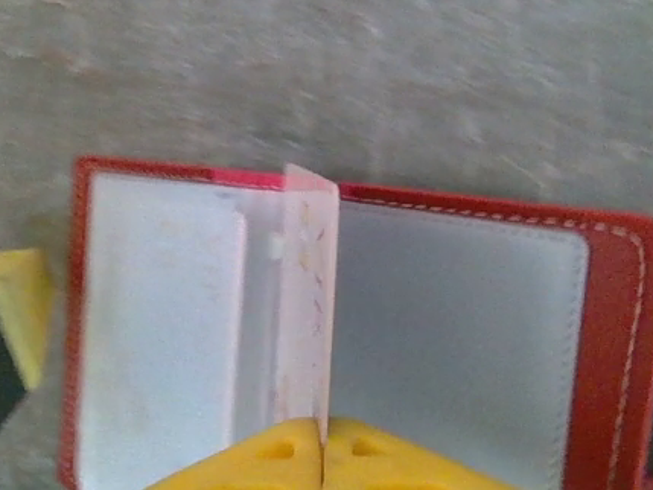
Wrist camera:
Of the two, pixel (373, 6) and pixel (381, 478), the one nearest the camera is pixel (381, 478).
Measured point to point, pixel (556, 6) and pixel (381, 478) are 8 cm apart.
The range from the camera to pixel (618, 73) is 10 cm.
